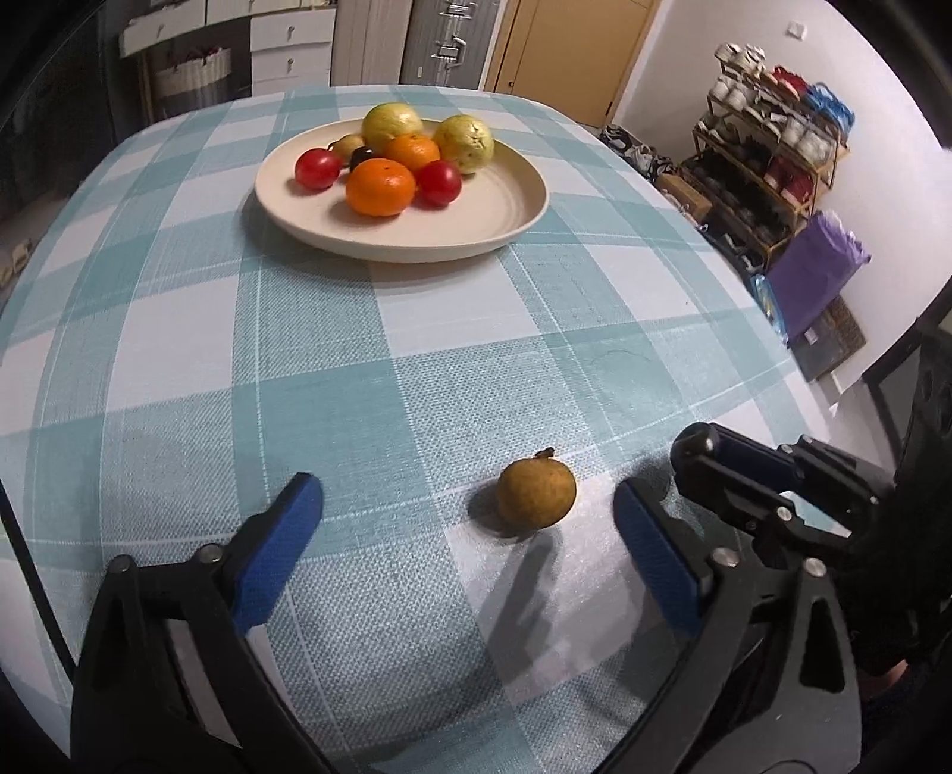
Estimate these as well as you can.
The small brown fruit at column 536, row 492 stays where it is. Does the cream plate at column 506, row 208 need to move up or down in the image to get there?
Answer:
down
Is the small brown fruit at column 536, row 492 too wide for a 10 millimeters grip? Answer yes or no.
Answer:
yes
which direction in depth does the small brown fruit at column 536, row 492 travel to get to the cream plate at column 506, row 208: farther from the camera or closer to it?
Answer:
farther
